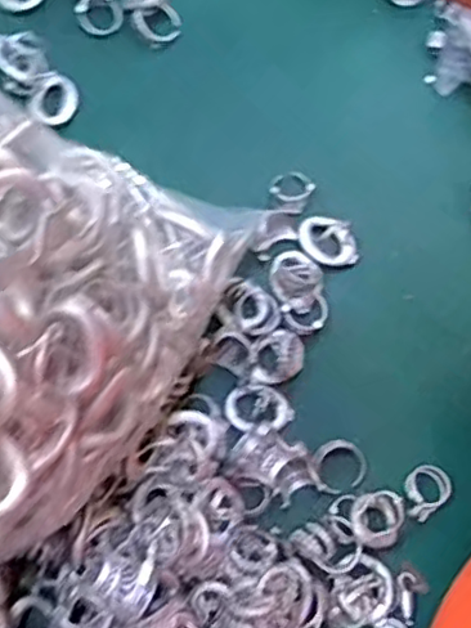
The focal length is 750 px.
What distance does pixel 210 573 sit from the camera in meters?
0.35

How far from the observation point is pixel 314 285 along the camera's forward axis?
1.385 ft

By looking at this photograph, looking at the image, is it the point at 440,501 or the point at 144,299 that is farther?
the point at 440,501

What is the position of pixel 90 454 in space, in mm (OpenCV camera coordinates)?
(-52, 51, 269)

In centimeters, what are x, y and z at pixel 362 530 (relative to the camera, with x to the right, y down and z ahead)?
(6.4, 11.0, 37.2)

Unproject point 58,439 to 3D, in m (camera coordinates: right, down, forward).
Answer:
(-0.059, 0.042, 0.248)

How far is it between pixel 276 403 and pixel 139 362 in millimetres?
138

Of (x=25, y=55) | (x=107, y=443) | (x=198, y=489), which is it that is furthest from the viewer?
(x=25, y=55)

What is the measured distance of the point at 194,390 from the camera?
0.41 m

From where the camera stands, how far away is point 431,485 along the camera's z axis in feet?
1.32

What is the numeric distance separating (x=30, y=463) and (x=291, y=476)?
0.19m

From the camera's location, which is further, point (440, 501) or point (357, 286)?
point (357, 286)

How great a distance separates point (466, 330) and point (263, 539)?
16.7 centimetres

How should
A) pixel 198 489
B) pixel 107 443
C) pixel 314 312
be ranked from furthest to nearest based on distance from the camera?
1. pixel 314 312
2. pixel 198 489
3. pixel 107 443

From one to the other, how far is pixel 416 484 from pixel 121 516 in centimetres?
16.0

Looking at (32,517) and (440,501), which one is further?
(440,501)

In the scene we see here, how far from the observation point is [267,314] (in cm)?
42.6

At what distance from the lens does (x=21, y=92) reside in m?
0.47

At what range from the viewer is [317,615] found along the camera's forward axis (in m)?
0.36

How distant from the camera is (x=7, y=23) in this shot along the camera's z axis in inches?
19.61

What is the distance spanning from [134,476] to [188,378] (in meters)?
0.07

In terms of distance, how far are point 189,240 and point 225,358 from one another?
0.341 feet

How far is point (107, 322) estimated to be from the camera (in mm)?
248
